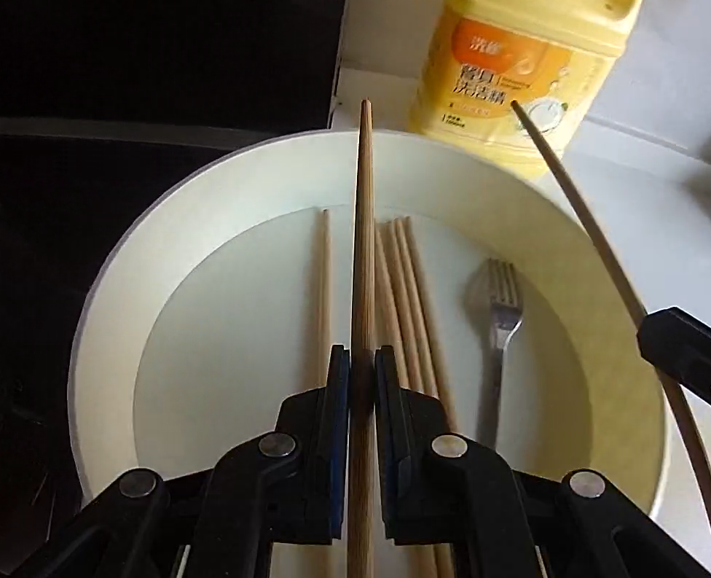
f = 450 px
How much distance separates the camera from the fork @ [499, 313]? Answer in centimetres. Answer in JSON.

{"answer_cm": 25.2}

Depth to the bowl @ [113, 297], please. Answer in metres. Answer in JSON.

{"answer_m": 0.186}

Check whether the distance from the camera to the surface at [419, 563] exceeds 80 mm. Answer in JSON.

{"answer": true}

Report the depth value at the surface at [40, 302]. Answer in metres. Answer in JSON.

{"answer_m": 0.202}

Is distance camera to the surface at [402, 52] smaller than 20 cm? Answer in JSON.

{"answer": false}

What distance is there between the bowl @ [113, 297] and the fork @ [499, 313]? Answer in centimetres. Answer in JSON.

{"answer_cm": 20.7}

